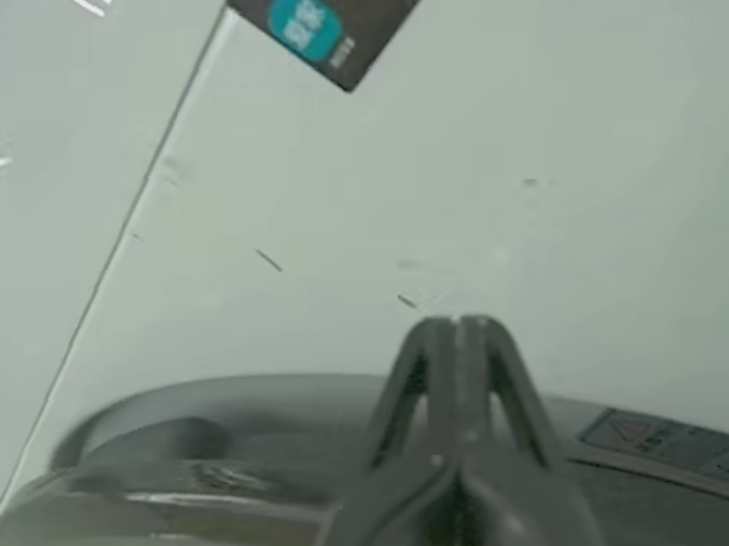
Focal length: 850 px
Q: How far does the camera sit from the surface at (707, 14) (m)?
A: About 0.133 meters.
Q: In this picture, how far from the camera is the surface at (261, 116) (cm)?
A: The camera is 18.6 centimeters from the surface at (261, 116).
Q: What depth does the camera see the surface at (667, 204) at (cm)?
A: I'd say 15.8 centimeters.
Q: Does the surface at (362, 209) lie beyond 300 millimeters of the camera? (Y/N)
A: N
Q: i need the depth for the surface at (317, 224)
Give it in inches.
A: Approximately 7.9 inches.
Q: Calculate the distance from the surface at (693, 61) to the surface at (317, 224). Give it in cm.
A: Just about 9.4 centimeters.
